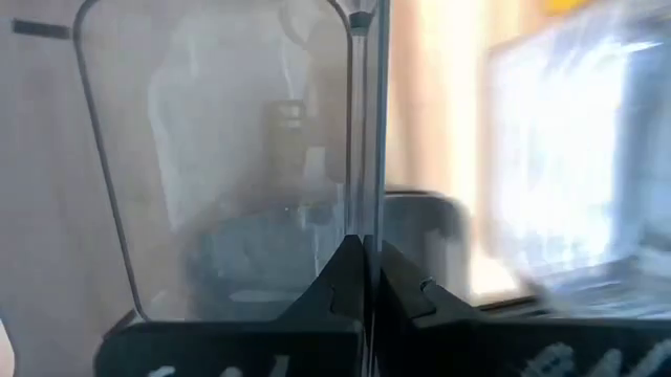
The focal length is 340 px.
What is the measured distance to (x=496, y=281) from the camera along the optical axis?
39.5cm

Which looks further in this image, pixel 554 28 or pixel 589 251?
pixel 589 251

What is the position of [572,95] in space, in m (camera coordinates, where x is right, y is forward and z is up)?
(0.261, 0.371, 0.104)

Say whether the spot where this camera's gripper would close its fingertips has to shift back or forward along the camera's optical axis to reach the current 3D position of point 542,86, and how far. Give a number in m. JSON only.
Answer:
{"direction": "forward", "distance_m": 0.252}

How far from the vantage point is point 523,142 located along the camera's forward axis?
369 mm

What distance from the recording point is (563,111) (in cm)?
37.2

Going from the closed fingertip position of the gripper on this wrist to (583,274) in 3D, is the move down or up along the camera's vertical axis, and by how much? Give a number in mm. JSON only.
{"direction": "down", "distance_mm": 86}

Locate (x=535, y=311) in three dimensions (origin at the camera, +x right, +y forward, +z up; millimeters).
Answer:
(236, 399, -144)

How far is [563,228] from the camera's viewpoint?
40.0 centimetres

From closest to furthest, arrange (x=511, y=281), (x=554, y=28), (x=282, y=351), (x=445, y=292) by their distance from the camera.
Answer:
(x=282, y=351) < (x=445, y=292) < (x=554, y=28) < (x=511, y=281)

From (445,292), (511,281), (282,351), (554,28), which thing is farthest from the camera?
(511,281)

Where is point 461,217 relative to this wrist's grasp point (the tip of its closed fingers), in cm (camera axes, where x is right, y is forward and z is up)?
(12.7, 26.2, -1.1)

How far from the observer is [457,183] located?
36.2 centimetres

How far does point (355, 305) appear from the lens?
64 millimetres

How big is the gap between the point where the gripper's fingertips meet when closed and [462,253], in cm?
30.6

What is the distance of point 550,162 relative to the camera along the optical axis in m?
0.380

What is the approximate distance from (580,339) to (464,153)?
34.5cm

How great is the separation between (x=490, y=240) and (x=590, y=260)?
0.147 metres

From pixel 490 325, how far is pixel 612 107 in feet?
1.533

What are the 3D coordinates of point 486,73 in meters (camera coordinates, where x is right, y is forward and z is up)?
(0.155, 0.346, 0.119)

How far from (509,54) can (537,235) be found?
205mm

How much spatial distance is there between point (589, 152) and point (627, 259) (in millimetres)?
150

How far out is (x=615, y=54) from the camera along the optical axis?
0.370 meters

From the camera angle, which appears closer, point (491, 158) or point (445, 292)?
point (445, 292)

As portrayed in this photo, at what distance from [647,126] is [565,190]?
0.120 m

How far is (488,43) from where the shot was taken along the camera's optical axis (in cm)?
34.0

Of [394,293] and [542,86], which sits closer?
[394,293]
